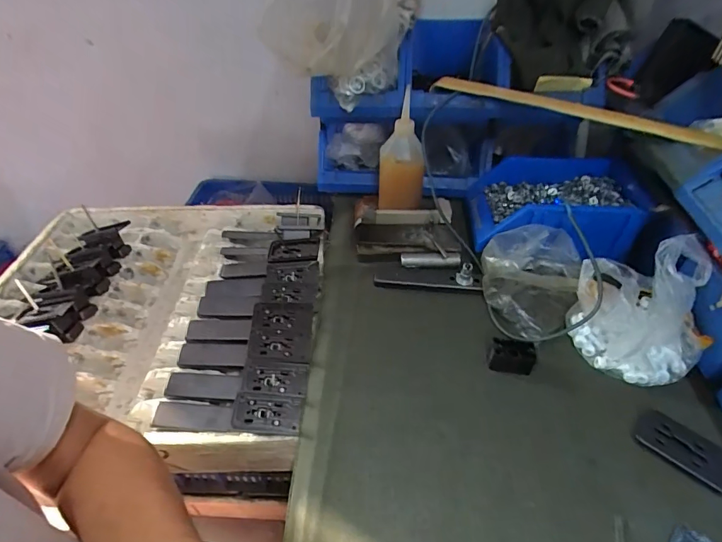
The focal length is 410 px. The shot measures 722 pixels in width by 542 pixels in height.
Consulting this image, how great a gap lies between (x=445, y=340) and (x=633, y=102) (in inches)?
18.77

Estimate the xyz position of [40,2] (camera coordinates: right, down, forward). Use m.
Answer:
(-0.869, -0.725, 1.109)

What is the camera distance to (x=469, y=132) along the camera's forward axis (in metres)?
0.744

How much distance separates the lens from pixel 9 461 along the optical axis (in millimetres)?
289

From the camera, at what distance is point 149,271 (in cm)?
74.7

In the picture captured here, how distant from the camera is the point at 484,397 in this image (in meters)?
0.494

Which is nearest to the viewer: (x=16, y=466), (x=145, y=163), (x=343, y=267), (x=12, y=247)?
(x=16, y=466)

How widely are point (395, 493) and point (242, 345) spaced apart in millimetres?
298

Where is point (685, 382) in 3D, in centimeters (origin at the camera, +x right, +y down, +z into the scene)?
(40.2, 13.8, 50.8)

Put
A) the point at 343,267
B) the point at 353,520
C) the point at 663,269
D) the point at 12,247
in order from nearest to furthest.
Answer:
the point at 353,520 → the point at 663,269 → the point at 343,267 → the point at 12,247

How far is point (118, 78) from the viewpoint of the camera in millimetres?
1166

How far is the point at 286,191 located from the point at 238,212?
41.6cm

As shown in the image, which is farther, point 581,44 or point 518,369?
point 581,44

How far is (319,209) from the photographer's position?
0.806 meters

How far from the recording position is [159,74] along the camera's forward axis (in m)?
1.058

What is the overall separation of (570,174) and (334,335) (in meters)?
0.498

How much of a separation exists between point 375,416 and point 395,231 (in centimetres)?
32.1

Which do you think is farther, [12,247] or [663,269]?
[12,247]

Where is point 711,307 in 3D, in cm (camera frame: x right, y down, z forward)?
(42.2, 4.4, 49.4)

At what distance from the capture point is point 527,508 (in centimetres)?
40.6

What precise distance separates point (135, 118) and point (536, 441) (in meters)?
1.334

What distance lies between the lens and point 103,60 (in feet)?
3.741
